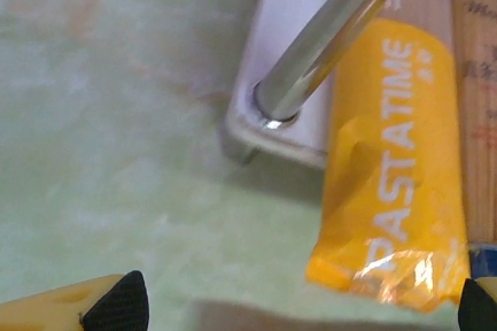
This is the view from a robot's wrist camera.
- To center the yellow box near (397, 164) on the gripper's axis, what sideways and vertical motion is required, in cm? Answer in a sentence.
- The in-plane displacement from the gripper axis to the yellow box near (397, 164) amounts to 4.4 cm right and 4.8 cm down.
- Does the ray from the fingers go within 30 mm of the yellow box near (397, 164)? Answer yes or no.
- no
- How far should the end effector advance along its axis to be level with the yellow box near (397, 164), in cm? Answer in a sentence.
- The along-axis distance from the fingertips to the yellow box near (397, 164) works out to 11.2 cm.
